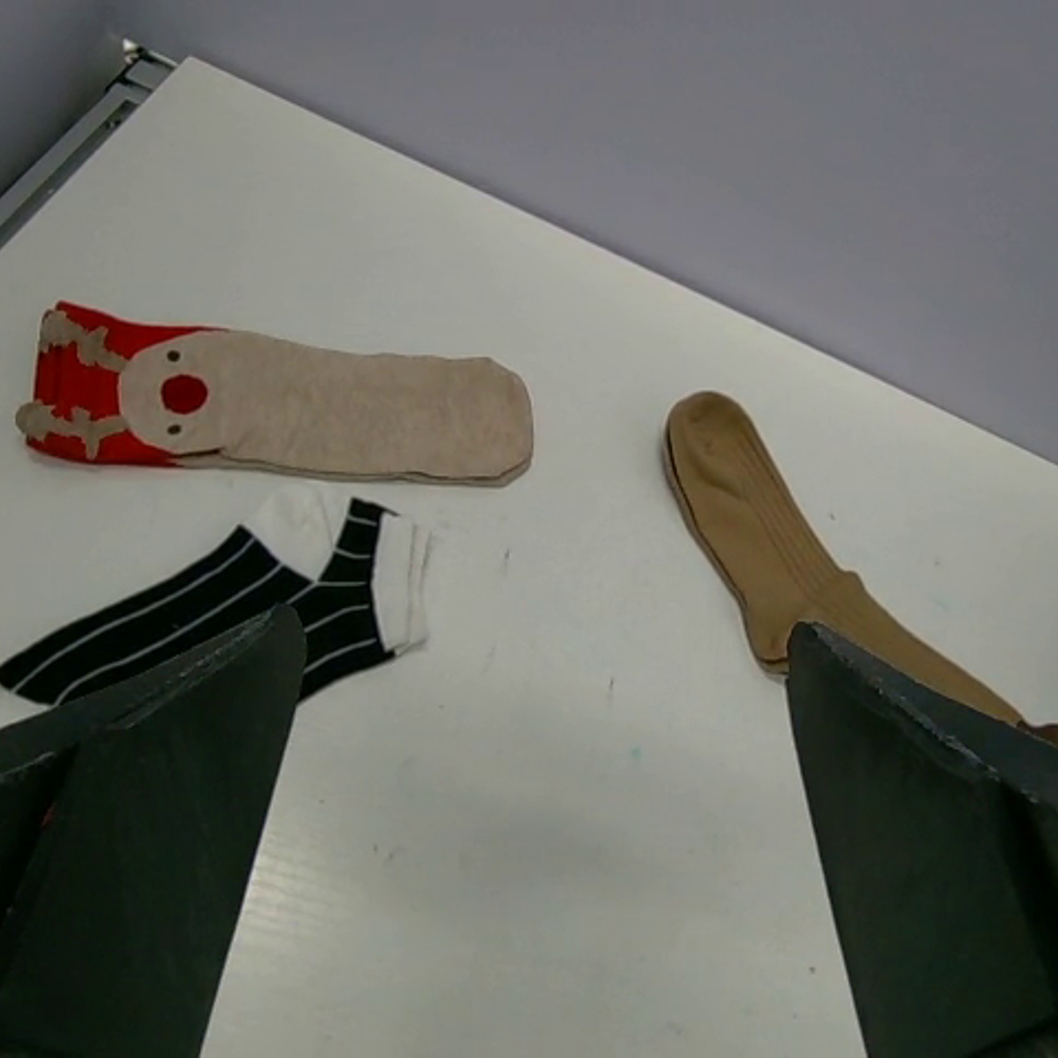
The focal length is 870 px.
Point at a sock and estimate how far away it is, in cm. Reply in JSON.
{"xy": [126, 391], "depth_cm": 41.2}
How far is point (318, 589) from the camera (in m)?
0.402
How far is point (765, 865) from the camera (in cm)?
42.4
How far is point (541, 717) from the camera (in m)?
0.419
